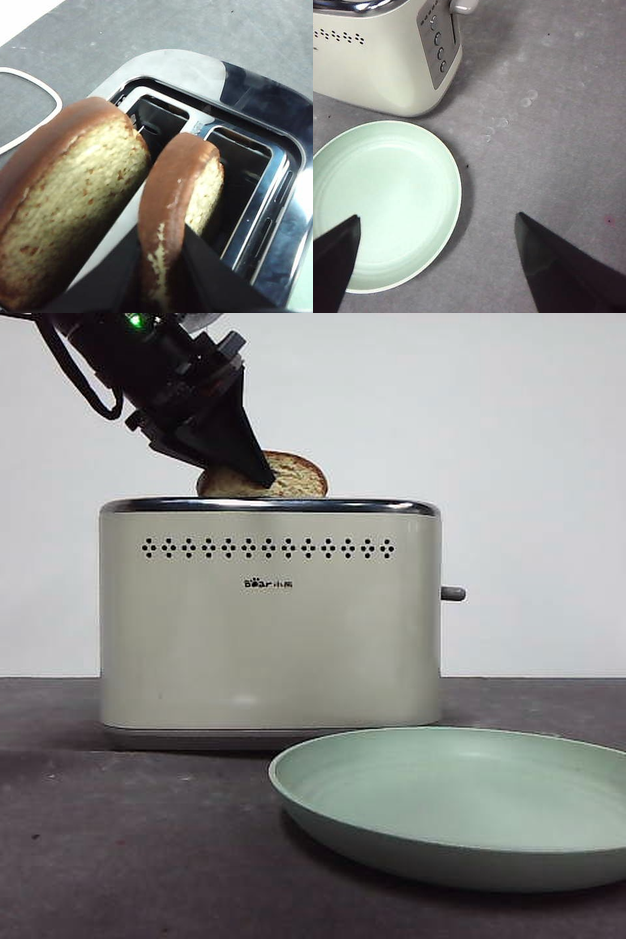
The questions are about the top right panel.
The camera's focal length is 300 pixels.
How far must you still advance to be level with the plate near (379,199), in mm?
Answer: Looks like 213 mm.
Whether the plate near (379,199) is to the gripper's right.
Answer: No
